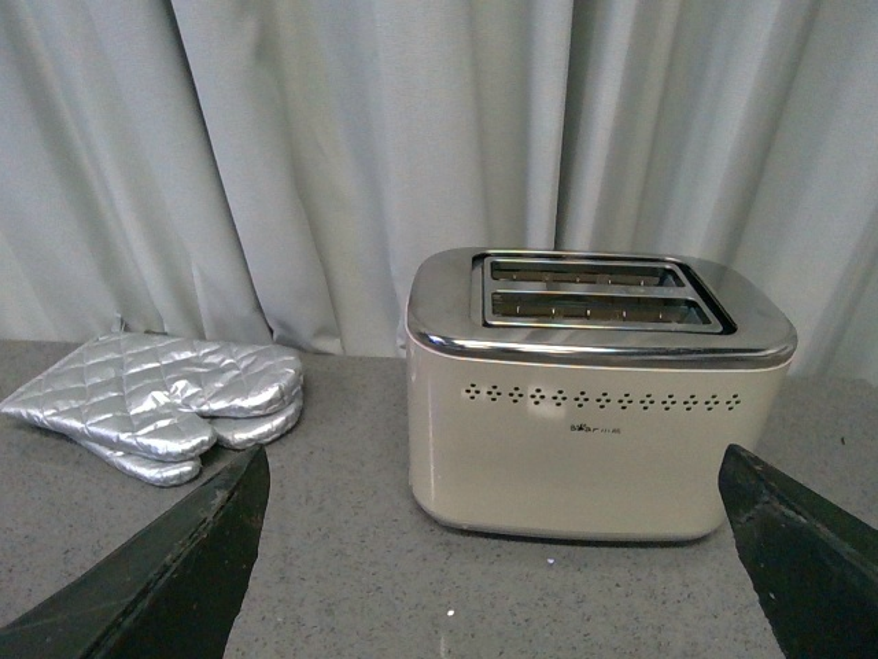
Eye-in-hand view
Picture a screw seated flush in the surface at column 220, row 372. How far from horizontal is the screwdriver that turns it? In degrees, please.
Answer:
84 degrees
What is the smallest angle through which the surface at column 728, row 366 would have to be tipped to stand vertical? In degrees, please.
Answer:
19 degrees
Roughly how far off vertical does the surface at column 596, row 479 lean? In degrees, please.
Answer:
2 degrees
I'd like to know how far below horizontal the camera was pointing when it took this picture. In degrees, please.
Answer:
31 degrees
